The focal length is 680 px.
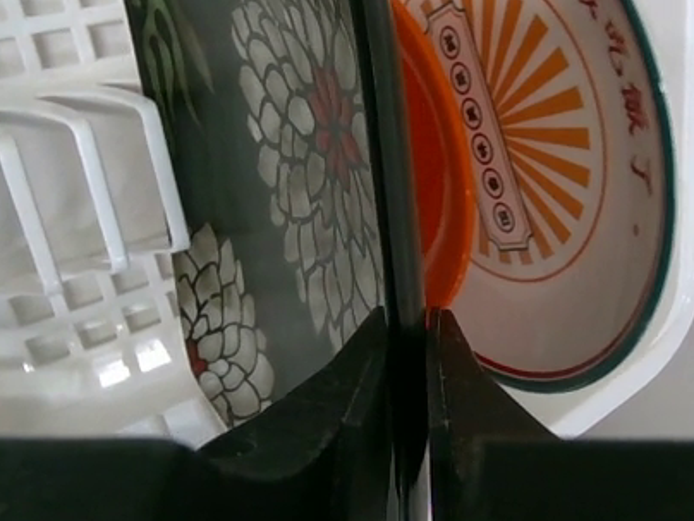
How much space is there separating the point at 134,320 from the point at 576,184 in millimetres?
212

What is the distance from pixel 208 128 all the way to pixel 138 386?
0.16 metres

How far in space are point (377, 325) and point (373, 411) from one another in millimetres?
32

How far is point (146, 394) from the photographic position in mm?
336

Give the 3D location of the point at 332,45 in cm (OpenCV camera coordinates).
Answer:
(-0.3, -4.5, 14.2)

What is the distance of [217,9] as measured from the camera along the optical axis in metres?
0.19

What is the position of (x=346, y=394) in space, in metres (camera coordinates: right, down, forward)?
(0.000, 0.019, 0.098)

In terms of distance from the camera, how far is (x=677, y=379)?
1.265ft

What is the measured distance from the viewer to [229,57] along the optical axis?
194 mm

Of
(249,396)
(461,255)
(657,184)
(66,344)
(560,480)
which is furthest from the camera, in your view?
(66,344)

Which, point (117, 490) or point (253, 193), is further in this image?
point (253, 193)

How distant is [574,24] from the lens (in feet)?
0.64

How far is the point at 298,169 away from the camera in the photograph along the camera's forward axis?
0.589 ft

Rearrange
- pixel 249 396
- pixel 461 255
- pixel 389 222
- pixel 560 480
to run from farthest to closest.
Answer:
pixel 249 396
pixel 461 255
pixel 389 222
pixel 560 480

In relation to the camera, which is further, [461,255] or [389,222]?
[461,255]

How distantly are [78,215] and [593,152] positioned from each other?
0.711 feet

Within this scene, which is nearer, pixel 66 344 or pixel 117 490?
pixel 117 490

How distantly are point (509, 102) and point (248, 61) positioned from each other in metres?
0.10

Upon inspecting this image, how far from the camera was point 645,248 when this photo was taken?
0.19 meters

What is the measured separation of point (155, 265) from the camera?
0.32m

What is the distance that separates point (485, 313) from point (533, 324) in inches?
1.13

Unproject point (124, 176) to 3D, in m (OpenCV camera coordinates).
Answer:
(-0.088, -0.034, 0.282)

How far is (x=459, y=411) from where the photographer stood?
0.09 m
